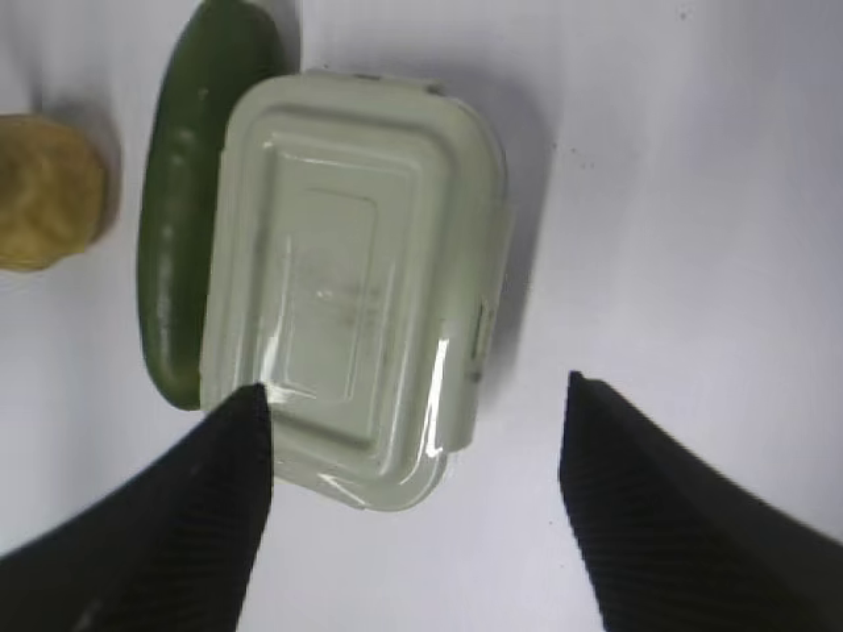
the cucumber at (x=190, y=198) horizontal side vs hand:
left
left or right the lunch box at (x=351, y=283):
left
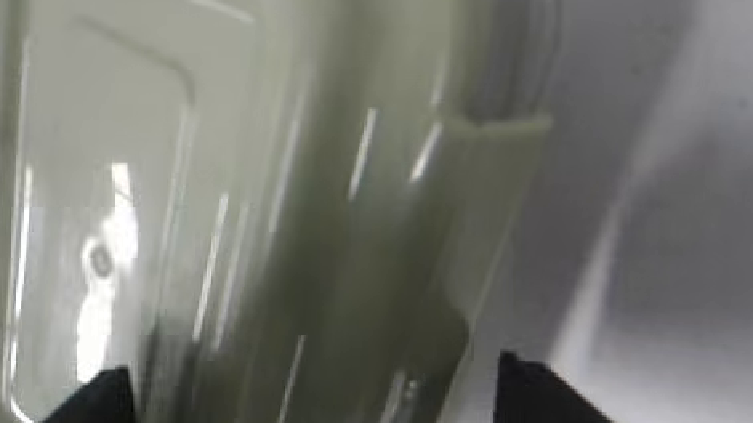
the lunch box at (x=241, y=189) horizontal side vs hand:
left
